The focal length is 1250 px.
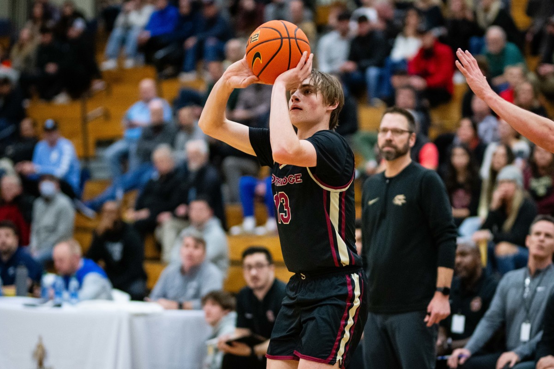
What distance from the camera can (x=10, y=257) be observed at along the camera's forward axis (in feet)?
48.0

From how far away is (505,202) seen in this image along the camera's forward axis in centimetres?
1339

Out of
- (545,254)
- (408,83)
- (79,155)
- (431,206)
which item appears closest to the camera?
(431,206)

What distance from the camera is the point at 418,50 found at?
18936 millimetres

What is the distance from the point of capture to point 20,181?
19.4m

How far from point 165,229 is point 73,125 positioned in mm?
8441

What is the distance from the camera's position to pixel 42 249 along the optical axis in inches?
709

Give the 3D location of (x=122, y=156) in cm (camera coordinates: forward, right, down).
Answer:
(2137, -265, -48)

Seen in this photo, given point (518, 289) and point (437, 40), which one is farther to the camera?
point (437, 40)

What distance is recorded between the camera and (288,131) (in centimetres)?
579

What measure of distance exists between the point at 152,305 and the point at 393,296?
13.8ft

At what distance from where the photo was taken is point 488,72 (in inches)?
692

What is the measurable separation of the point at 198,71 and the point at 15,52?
19.3 ft

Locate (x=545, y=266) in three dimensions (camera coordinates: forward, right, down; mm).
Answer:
(10343, 2231, 684)

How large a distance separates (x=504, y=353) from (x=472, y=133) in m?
6.19

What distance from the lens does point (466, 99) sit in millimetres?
17467

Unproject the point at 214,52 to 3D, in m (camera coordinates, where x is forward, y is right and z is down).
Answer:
(22.79, -1.14, -2.41)

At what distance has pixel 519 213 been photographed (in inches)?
514

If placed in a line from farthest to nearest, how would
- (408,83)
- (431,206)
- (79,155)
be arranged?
(79,155), (408,83), (431,206)

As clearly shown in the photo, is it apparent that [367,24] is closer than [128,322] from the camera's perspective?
No

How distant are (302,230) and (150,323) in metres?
5.72

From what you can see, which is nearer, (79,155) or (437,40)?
(437,40)

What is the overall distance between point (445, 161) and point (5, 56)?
15592 mm
